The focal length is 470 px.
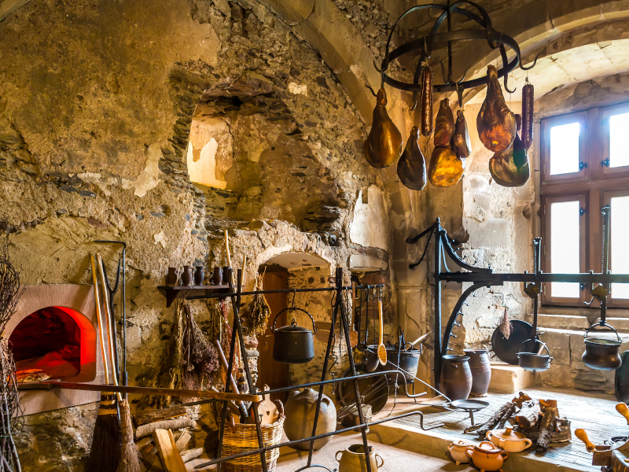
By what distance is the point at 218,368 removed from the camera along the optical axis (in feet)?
11.2

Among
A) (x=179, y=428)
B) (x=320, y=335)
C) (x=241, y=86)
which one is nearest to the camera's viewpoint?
(x=179, y=428)

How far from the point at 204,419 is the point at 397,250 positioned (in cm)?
285

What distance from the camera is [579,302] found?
5.79 metres

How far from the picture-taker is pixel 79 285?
9.37 feet

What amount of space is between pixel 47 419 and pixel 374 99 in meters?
3.95

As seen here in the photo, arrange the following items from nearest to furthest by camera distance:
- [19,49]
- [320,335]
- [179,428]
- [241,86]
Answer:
1. [19,49]
2. [179,428]
3. [241,86]
4. [320,335]

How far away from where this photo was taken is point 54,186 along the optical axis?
9.13 ft

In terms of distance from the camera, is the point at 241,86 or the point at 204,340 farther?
the point at 241,86

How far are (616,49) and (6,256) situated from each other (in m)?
5.51

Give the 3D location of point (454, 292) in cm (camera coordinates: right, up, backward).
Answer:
(154, -62, -528)

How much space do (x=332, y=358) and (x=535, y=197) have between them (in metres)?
3.42

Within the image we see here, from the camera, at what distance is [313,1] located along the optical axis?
440 cm

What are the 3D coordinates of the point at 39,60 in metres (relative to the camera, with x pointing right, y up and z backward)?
(-1.62, 1.03, -2.73)

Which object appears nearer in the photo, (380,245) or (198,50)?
(198,50)

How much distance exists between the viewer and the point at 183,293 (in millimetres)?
3399

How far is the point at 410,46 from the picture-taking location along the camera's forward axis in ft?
9.77

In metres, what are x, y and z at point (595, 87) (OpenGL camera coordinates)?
(3.28, 1.73, -5.68)

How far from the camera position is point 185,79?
3.48 m

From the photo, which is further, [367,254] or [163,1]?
[367,254]

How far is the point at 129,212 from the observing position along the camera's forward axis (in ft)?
10.2

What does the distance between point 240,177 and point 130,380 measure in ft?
7.85

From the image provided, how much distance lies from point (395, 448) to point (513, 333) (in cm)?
194
